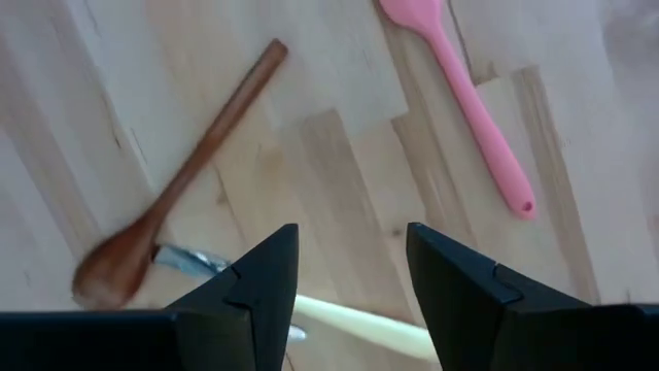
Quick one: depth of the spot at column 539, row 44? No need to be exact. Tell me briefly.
Depth: 211 mm.
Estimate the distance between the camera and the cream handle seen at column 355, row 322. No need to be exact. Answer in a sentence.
The cream handle seen at column 355, row 322 sits about 229 mm away.
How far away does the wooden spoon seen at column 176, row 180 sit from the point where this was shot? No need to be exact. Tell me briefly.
220 mm or so.
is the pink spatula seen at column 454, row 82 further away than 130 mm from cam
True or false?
True.
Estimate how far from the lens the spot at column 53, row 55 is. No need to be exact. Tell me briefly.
209 mm, roughly.
